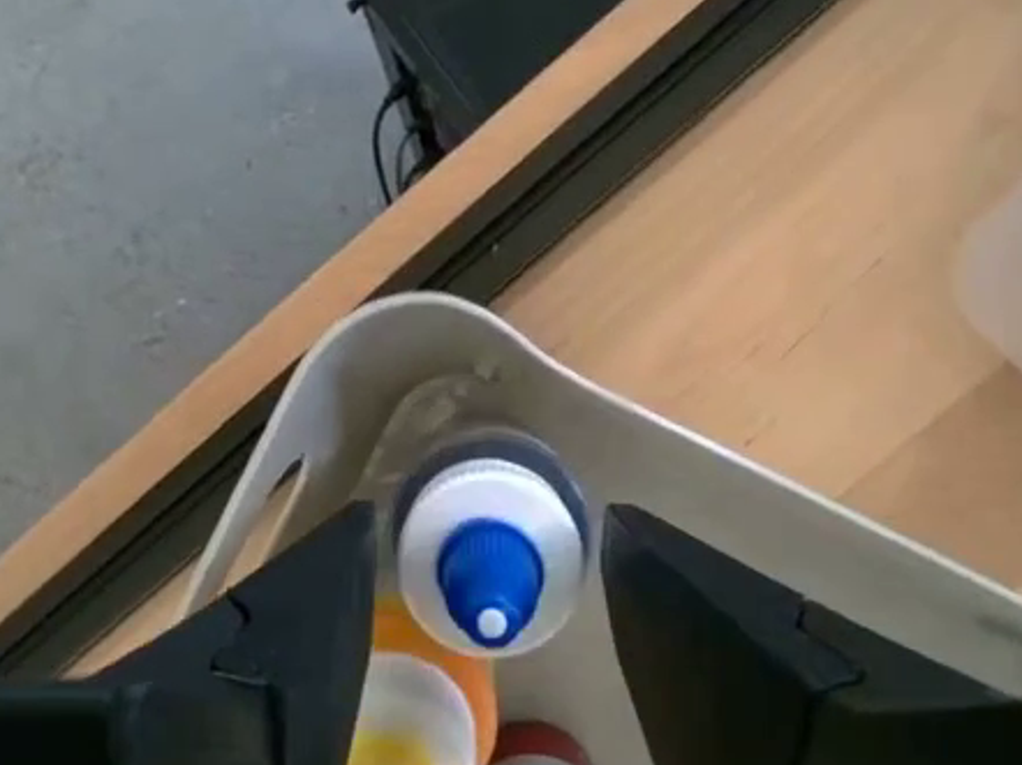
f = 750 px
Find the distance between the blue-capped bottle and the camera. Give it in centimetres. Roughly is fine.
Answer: 10
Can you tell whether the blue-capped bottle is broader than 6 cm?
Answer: No.
